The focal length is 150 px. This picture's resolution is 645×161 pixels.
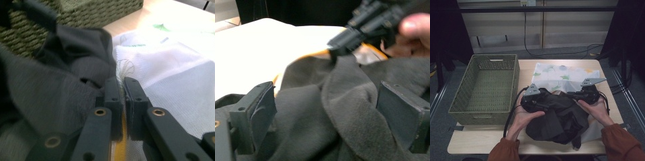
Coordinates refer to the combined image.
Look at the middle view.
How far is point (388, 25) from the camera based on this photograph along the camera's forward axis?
169 millimetres

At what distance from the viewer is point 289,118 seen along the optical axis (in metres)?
0.125

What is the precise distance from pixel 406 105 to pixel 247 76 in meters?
0.287

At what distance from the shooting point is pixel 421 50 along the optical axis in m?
0.212

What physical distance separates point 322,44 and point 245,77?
0.812ft

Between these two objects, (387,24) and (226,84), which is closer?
(387,24)

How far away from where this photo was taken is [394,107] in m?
0.084

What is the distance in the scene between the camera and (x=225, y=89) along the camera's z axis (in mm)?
252

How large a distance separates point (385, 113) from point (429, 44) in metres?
0.154

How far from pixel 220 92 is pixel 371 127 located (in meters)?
0.262

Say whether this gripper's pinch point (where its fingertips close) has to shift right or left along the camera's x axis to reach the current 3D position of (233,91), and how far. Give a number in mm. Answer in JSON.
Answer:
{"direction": "left", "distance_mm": 163}

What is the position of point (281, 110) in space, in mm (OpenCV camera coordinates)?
(-37, 28, 130)

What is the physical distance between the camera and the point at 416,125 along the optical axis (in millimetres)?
69

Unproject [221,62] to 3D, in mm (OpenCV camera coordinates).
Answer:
(-221, -39, 303)

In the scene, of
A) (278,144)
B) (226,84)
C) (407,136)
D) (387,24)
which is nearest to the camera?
(407,136)

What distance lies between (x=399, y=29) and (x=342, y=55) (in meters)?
0.072

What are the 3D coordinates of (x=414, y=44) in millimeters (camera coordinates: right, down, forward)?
(124, -49, 205)

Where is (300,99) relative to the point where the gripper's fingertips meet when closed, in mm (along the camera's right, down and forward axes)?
(-24, 11, 29)

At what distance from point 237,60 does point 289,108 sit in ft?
0.841

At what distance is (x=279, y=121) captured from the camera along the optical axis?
121 millimetres

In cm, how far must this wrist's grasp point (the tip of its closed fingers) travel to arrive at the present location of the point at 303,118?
3.4

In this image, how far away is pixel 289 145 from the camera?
0.108 meters

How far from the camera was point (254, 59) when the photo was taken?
332mm

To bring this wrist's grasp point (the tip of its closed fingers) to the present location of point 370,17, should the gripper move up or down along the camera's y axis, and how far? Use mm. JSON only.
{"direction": "up", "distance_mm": 87}

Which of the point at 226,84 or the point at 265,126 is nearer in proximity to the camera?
the point at 265,126

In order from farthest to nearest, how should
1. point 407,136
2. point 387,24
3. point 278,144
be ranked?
point 387,24
point 278,144
point 407,136

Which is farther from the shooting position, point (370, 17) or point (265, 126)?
point (370, 17)
